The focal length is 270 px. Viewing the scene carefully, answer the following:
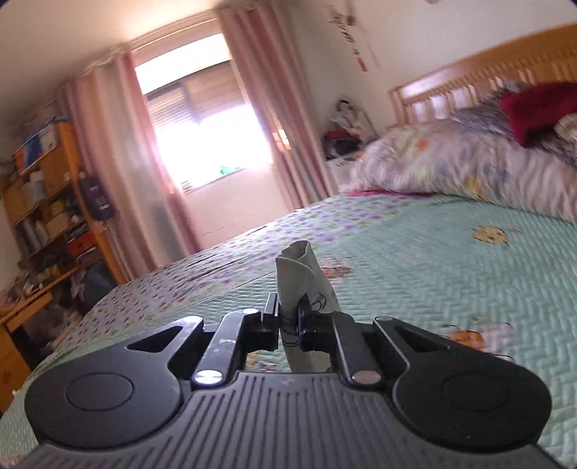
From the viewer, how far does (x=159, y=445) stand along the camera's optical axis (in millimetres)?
34

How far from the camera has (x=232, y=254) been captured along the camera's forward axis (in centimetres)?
115.3

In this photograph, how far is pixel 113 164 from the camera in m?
1.91

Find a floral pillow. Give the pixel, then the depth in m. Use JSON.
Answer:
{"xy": [450, 169], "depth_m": 0.697}

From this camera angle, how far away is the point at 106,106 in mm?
1819

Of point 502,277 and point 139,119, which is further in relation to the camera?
point 139,119

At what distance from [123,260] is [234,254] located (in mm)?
1444

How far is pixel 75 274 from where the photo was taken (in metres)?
1.72

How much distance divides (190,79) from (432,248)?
3215 millimetres

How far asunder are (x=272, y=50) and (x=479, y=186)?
223.0 cm

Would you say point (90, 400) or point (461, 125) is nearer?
point (90, 400)

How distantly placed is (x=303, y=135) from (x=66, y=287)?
2.46 meters

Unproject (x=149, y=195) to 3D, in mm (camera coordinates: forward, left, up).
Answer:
(2047, 1182, 338)

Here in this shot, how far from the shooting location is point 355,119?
2160mm

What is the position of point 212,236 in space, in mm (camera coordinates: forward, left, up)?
(2298, 669, -6)

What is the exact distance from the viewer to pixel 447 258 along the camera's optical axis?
472 mm

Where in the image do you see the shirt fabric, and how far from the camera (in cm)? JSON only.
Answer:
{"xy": [299, 274], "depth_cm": 11.2}

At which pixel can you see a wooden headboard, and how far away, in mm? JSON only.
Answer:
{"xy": [468, 79], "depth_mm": 901}

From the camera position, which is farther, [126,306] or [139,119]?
[139,119]

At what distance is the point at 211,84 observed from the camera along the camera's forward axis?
2.73 meters
